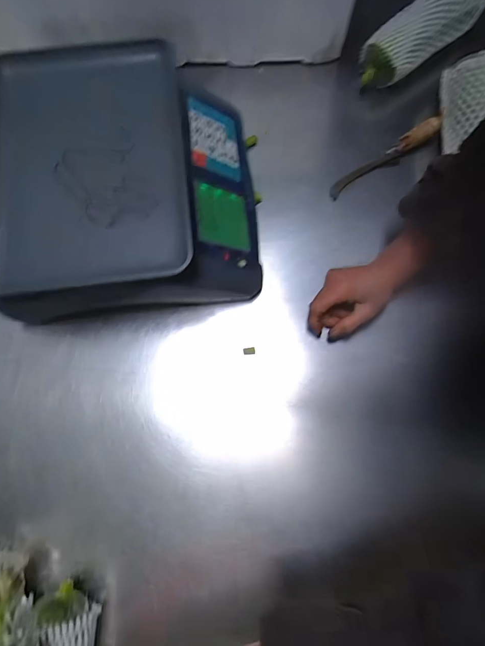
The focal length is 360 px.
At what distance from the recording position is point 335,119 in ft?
2.13

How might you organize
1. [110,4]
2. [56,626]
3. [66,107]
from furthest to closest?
1. [110,4]
2. [66,107]
3. [56,626]

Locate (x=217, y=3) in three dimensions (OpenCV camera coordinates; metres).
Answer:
(-0.050, -0.645, 0.699)

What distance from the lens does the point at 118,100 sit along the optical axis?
44.1 cm

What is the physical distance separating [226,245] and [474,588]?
16.07 inches

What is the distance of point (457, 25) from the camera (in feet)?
1.94

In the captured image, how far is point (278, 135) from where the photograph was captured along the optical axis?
0.66m

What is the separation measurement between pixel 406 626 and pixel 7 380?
525 mm

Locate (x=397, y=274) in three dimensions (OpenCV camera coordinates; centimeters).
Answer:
(20.2, -6.5, 46.2)

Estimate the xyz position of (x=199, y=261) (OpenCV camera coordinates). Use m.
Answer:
(-0.055, -0.079, 0.453)

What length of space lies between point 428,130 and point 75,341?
24.72 inches

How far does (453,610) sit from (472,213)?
36.6 centimetres

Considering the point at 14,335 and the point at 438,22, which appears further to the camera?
the point at 438,22

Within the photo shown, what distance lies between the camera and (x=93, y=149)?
17.02 inches

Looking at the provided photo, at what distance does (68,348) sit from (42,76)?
0.35 metres

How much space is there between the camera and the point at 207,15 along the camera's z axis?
732 millimetres

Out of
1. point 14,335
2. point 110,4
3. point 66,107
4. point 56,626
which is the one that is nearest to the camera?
point 56,626

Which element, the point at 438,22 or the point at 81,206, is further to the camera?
the point at 438,22

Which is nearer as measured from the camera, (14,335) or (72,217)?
(72,217)

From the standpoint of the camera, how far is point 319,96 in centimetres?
63.2

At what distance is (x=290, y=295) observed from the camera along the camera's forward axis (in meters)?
0.53

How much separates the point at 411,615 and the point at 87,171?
52.4 cm

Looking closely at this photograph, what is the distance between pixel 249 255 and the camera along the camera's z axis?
502mm
